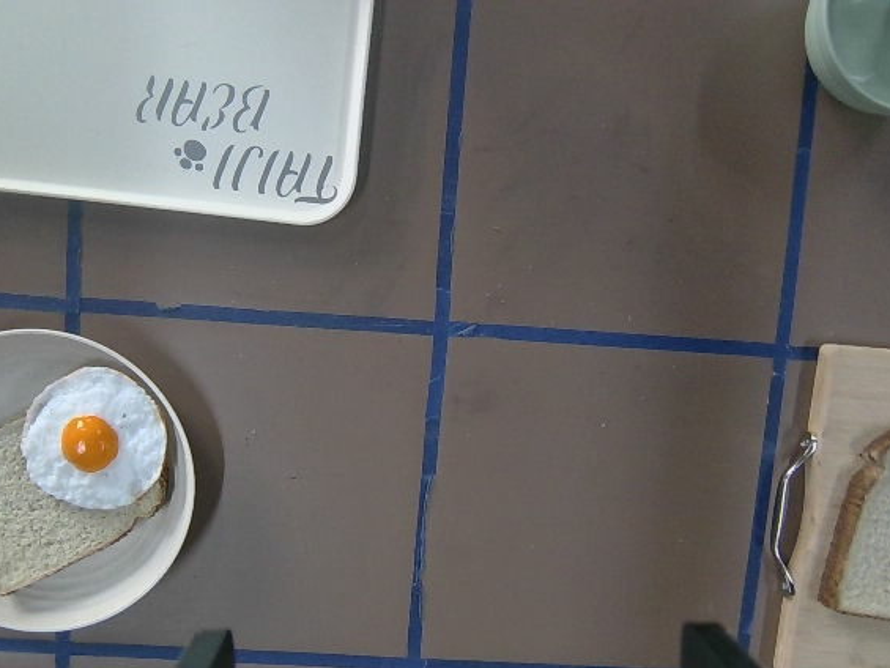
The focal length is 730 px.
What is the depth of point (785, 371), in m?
0.50
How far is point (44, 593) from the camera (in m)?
0.48
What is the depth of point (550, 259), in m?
0.48
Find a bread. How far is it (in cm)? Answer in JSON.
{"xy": [25, 534], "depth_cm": 46.5}
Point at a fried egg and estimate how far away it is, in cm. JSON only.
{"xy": [96, 437], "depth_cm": 45.0}
